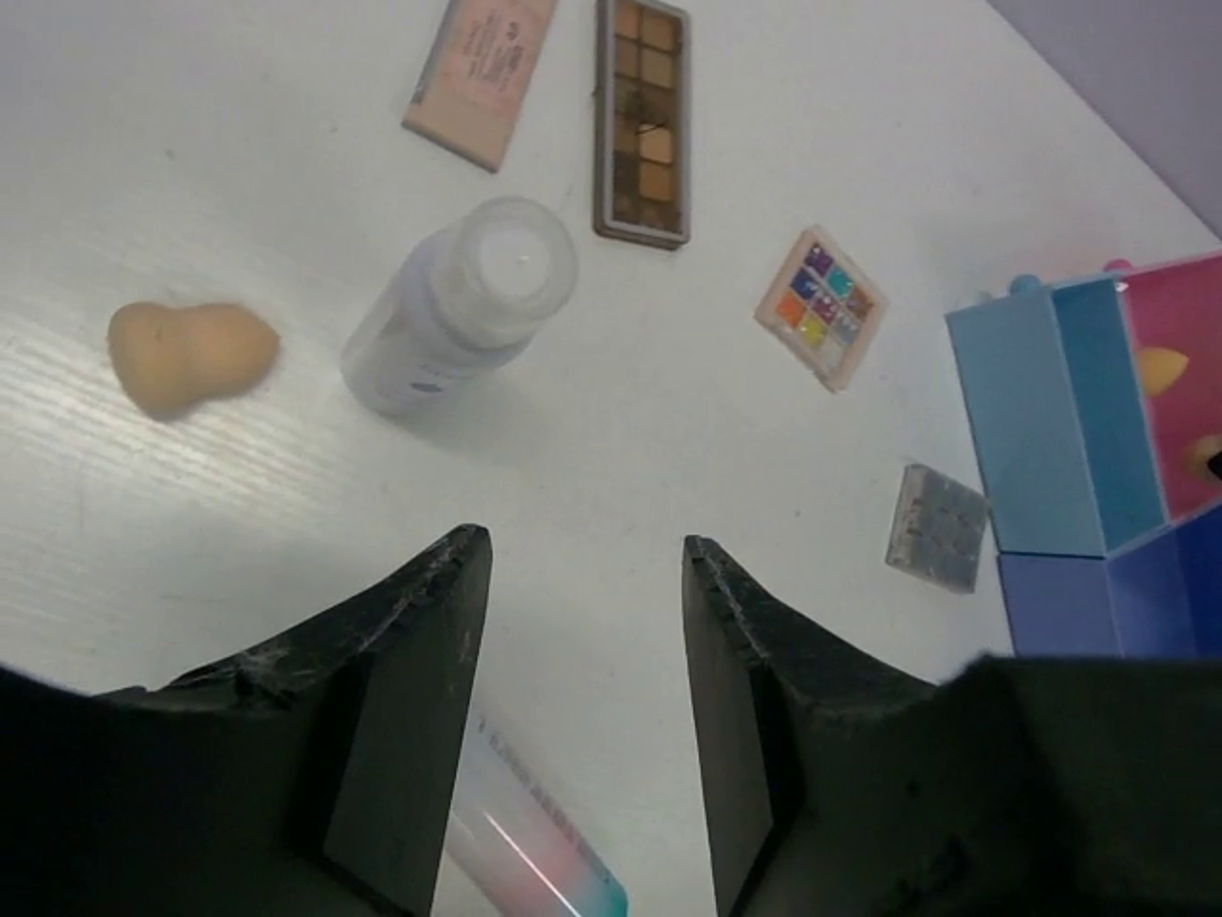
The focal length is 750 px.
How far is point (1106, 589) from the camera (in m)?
0.44
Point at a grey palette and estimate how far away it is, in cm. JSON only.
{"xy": [940, 514], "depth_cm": 46.7}
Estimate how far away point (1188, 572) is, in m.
0.60
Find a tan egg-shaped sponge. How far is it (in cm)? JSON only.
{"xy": [176, 358], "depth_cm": 25.9}
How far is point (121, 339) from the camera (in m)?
0.26
